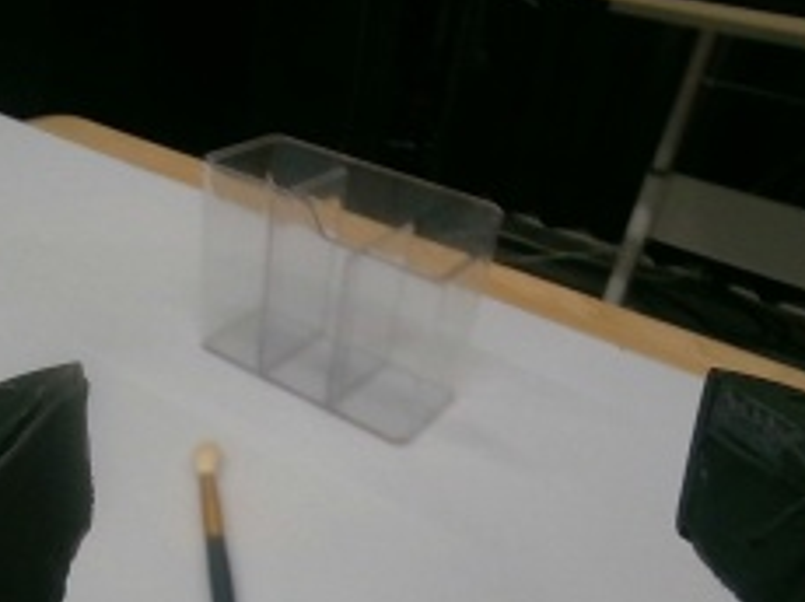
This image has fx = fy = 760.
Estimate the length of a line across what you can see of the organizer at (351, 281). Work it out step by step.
Real span ≈ 11.4 cm
Opposite edges: (294, 390), (367, 163)
Apparent span = √((367 - 294)² + (390 - 163)²) = 238 px
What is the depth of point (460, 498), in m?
0.32
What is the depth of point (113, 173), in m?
0.60
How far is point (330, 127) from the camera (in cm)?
165.2
